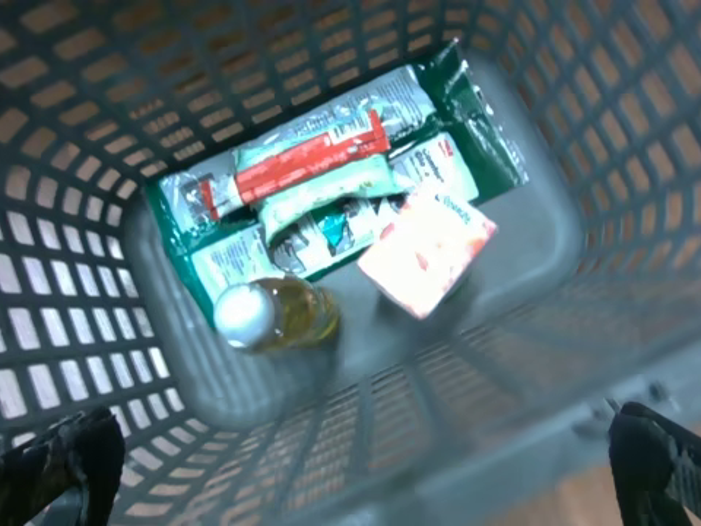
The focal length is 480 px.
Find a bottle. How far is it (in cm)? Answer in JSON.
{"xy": [275, 314], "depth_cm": 23.8}
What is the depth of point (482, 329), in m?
0.351
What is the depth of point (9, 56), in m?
0.252
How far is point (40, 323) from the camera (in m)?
0.277
